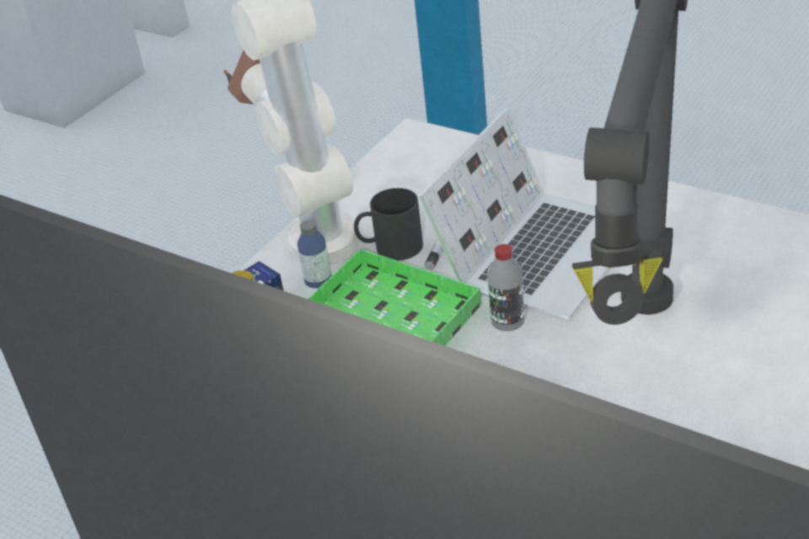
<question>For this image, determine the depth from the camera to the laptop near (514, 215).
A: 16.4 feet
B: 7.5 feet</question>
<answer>B: 7.5 feet</answer>
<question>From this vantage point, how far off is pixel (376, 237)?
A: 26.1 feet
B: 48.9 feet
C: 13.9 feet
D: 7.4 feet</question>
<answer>D: 7.4 feet</answer>
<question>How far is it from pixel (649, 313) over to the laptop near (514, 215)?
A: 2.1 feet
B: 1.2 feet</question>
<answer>B: 1.2 feet</answer>
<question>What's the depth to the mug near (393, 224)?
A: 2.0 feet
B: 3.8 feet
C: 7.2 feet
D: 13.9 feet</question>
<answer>C: 7.2 feet</answer>
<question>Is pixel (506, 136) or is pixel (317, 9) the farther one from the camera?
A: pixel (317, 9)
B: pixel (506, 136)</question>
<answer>A: pixel (317, 9)</answer>
